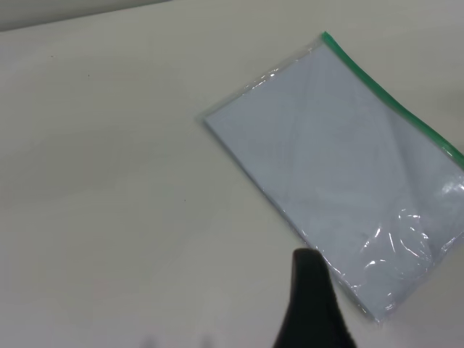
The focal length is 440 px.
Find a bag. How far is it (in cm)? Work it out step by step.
Location: (341, 160)
Edge pixels: (273, 69), (437, 263)
Apparent size = sqrt((437 - 273)**2 + (263 - 69)**2) = 254 px
Actual size ~ 31.4 cm
Distance from the camera = focal length * actual size / apparent size = 440 * 31.4 / 254 = 54.4 cm
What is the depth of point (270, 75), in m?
0.589
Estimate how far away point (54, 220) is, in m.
0.474
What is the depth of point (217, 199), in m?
0.513
